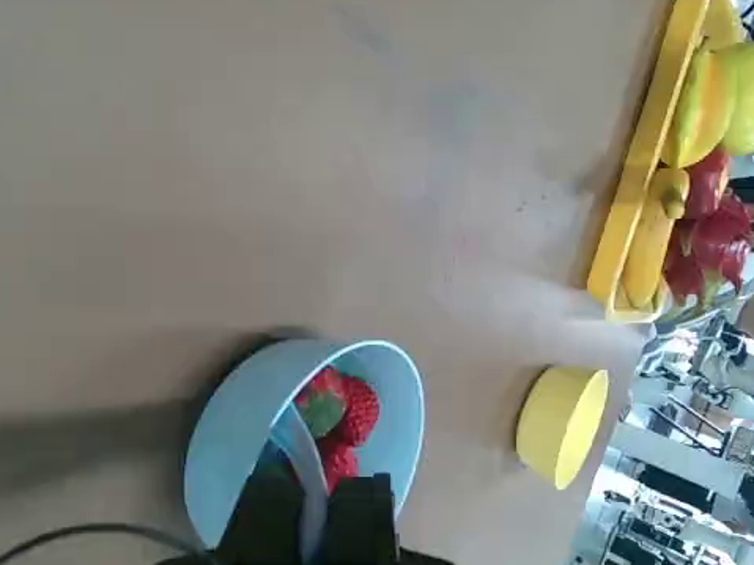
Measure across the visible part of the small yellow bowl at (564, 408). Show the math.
True span ~ 10.2 cm
Opposite edges: (541, 474), (576, 367)
Apparent span = sqrt((576 - 541)**2 + (474 - 367)**2) = 113 px
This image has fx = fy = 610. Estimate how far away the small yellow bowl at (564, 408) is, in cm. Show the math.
Depth = focal length * true span / apparent span = 610 * 10.2 / 113 = 55.1 cm
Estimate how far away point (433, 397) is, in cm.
40.7
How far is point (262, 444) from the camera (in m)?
0.199
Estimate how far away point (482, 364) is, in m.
0.456
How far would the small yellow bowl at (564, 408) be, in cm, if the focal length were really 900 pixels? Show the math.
Depth = focal length * true span / apparent span = 900 * 10.2 / 113 = 81.2 cm
